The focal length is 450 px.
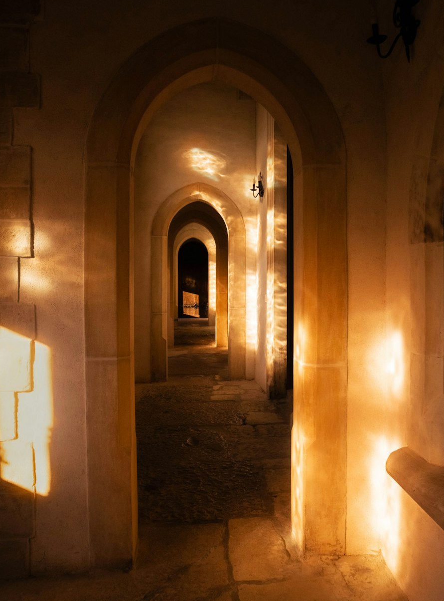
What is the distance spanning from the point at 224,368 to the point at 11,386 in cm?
552

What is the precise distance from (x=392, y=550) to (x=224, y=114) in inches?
235

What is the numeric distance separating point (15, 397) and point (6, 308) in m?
0.44

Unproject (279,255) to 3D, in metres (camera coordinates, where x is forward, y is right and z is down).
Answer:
(5.47, 0.70, -0.55)

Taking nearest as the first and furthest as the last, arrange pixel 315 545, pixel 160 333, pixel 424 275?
1. pixel 424 275
2. pixel 315 545
3. pixel 160 333

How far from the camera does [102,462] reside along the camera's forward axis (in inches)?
88.3

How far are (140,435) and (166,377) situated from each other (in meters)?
2.34

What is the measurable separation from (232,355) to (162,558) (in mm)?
4435

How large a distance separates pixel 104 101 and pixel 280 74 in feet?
2.93

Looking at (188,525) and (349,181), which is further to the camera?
(188,525)

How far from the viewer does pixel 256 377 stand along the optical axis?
664cm

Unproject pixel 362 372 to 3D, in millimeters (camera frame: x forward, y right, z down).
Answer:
(2318, 724, 371)

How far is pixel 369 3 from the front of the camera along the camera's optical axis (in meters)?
2.24

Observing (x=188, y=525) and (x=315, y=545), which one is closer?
(x=315, y=545)

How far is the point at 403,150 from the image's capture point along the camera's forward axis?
6.94ft

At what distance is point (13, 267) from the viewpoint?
2.21 meters

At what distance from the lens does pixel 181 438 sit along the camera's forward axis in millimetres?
4329

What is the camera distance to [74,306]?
2.22 meters

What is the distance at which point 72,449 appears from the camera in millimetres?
2251

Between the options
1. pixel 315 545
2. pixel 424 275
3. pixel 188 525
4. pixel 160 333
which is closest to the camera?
pixel 424 275

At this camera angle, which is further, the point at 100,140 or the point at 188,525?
the point at 188,525

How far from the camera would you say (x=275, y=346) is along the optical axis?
5.49m

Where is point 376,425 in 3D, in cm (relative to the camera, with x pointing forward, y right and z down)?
(233, 80, 64)
